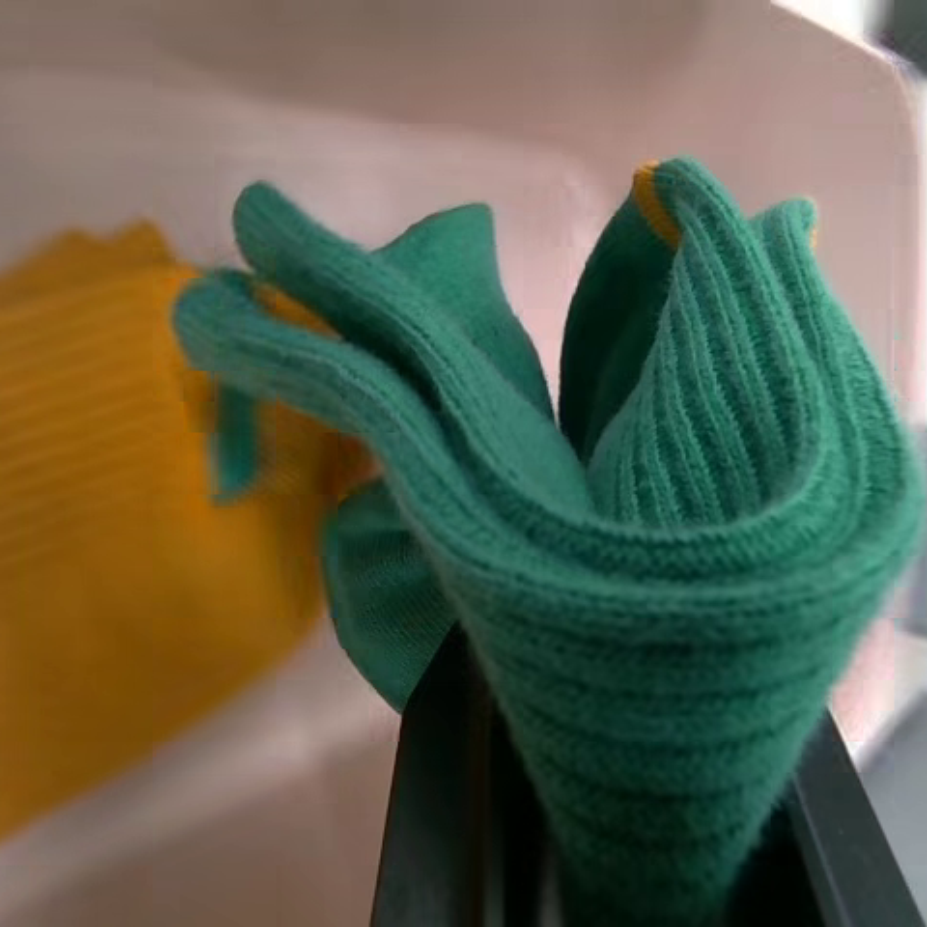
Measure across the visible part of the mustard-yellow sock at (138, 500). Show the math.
Real size ≈ 9.7 cm
Opposite edges: (138, 224), (138, 759)
Apparent size = 759 − 224 = 535 px
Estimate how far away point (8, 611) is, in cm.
12.0
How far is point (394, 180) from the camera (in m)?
0.173
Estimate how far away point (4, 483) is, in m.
0.115
